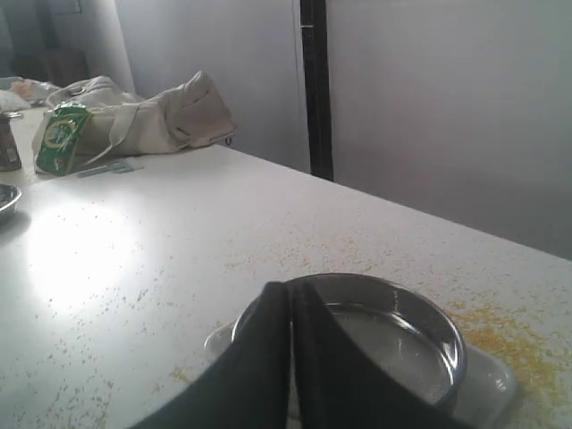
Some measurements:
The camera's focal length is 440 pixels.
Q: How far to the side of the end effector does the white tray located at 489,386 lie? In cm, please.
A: Something like 17.5 cm right.
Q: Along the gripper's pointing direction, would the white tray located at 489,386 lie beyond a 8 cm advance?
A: Yep
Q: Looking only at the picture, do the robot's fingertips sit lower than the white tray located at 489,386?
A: Nope.
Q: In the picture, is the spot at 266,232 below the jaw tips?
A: Nope.
